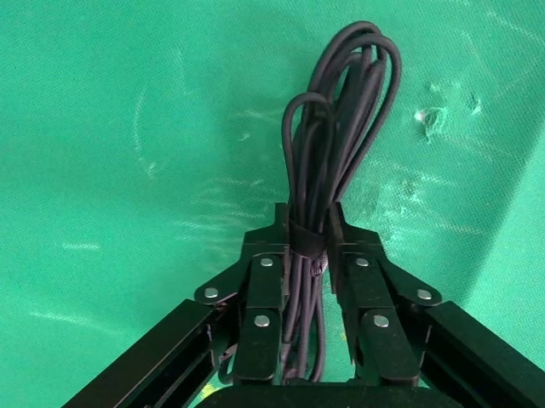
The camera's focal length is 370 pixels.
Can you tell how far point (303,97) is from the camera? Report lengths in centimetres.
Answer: 12.3 centimetres
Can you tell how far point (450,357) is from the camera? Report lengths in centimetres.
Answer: 9.0 centimetres
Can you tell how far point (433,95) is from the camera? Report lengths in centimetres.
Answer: 12.5 centimetres
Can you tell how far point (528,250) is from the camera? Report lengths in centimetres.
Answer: 13.2 centimetres
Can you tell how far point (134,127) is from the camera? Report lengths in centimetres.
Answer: 13.1 centimetres
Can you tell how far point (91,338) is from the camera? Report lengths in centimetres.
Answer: 14.6 centimetres
